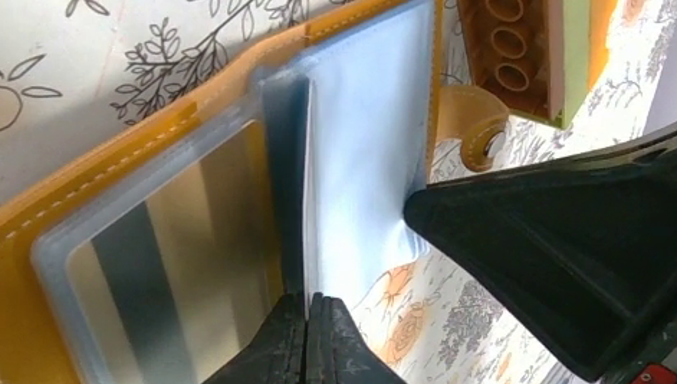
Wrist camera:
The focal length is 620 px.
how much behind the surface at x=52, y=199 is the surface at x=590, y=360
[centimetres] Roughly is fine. The surface at x=590, y=360 sits 7 centimetres further back.
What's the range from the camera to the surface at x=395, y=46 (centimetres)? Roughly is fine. It's 17 centimetres away.
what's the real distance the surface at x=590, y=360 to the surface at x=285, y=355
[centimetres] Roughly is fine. It comes to 12 centimetres.
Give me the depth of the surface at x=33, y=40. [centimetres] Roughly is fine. Close to 10 centimetres.
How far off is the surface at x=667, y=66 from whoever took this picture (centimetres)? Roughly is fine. 50 centimetres, roughly.
